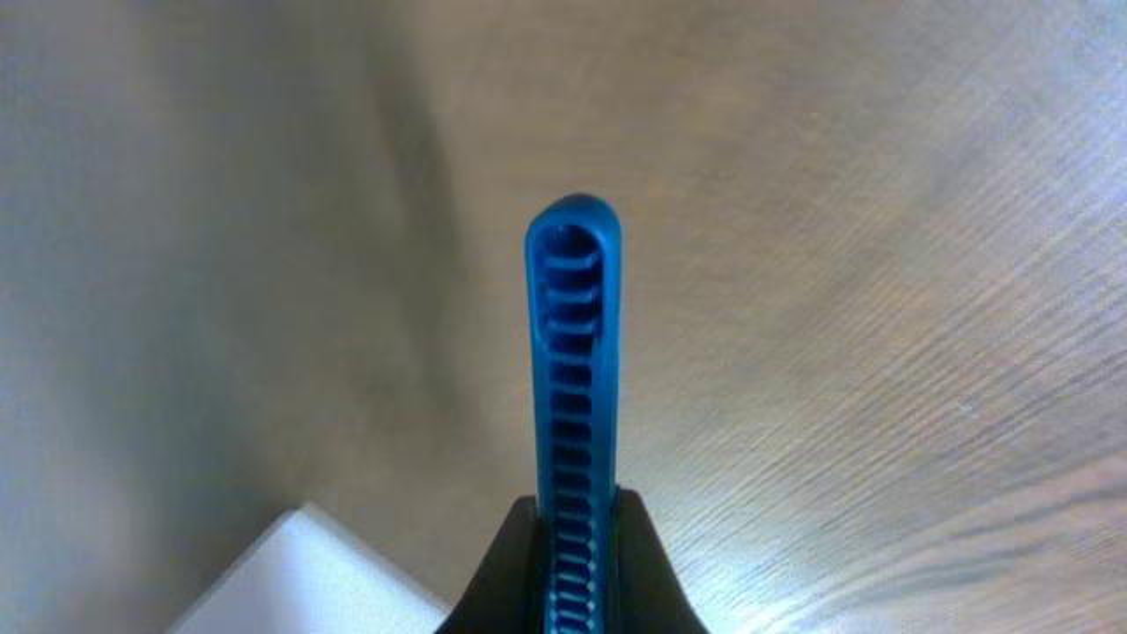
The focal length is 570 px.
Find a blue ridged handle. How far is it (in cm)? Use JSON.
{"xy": [573, 240], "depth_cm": 7.1}
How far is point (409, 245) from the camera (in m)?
0.169
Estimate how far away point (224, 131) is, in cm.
17.3
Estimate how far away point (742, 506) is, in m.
0.172
